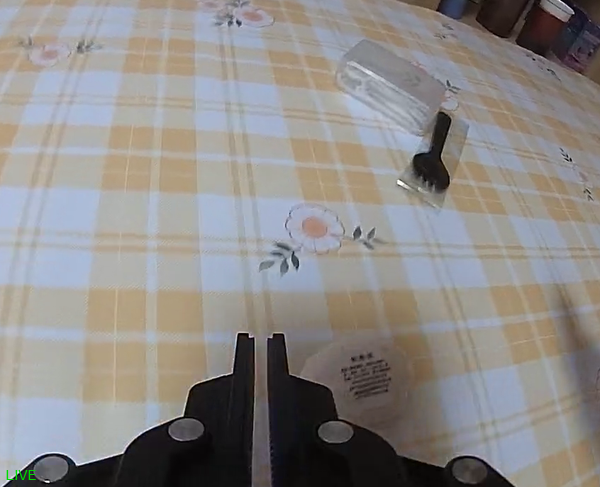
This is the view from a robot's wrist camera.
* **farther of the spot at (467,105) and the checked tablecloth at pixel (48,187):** The spot at (467,105)
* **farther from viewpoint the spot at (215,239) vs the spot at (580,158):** The spot at (580,158)
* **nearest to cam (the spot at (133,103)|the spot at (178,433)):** The spot at (178,433)
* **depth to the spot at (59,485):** 6 cm
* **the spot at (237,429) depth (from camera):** 8 cm
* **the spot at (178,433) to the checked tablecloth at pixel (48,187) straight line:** 16 cm
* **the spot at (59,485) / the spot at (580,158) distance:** 50 cm
